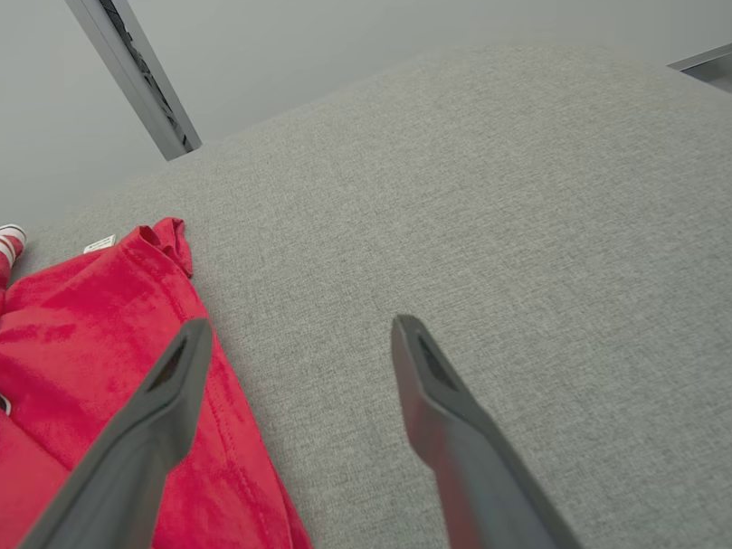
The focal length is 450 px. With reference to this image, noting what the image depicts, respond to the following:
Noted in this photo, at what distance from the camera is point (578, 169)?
26.4 centimetres

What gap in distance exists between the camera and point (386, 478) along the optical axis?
168mm

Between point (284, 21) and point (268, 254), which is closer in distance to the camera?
point (268, 254)

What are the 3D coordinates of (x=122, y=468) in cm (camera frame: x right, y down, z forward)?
(-3.6, 2.9, 6.1)

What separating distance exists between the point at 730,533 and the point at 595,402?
5.1cm

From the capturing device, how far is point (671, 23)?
0.776 metres

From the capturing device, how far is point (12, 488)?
167 millimetres

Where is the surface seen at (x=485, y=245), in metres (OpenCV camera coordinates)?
(0.058, -0.014, 0.235)

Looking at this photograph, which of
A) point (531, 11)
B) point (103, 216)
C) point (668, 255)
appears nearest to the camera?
point (668, 255)

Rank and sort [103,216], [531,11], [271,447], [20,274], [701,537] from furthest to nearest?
1. [531,11]
2. [103,216]
3. [20,274]
4. [271,447]
5. [701,537]

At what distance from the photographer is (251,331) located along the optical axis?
221 mm

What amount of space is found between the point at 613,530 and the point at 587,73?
30.3 centimetres

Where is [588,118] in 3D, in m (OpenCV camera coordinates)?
(0.135, -0.096, 0.298)

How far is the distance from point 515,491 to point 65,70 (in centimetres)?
71.7

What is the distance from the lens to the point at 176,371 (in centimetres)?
8.0

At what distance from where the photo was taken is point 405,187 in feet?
0.914

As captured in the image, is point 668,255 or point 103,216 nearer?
point 668,255

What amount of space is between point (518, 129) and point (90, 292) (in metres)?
0.281

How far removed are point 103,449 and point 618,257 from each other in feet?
0.721

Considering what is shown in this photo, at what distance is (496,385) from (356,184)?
0.159 meters

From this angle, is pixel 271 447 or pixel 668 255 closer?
pixel 271 447

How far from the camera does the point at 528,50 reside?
0.388 metres

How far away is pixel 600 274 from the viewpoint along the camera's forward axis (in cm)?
21.3
